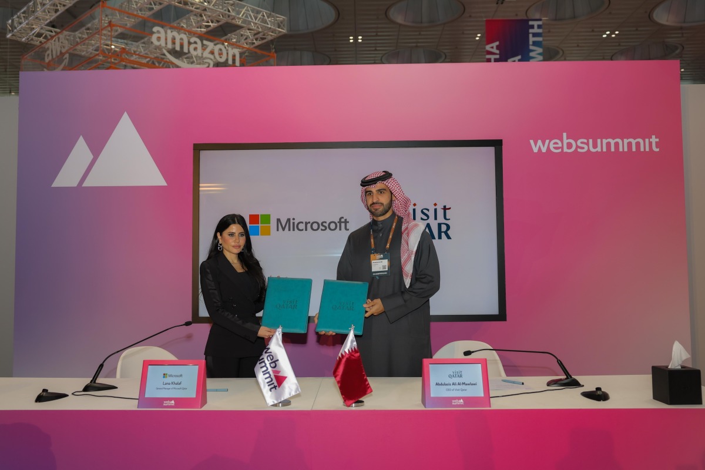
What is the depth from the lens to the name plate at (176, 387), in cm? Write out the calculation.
Edge pixels: (139, 385), (206, 385)
Real size across the view ≈ 26.3 cm
Size in the image = 206 - 139 = 67 px
Focal length ≈ 520 px
Depth = focal length · real size / size in the image = 520 · 26.3 / 67 = 204.1 cm
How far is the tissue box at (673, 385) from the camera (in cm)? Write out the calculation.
Edge pixels: (652, 385), (701, 385)
Real size across the view ≈ 18.9 cm
Size in the image = 701 - 652 = 49 px
Depth = focal length · real size / size in the image = 520 · 18.9 / 49 = 200.6 cm
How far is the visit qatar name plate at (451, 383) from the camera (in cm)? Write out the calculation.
Edge pixels: (421, 383), (489, 383)
Real size across the view ≈ 25.9 cm
Size in the image = 489 - 421 = 68 px
Depth = focal length · real size / size in the image = 520 · 25.9 / 68 = 198.1 cm
